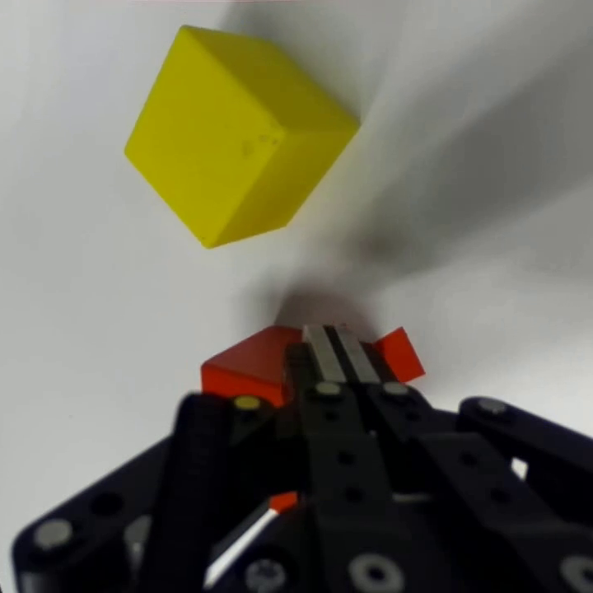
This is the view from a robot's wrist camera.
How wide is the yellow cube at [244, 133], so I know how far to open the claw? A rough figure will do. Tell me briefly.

Around 7 centimeters, I'd say.

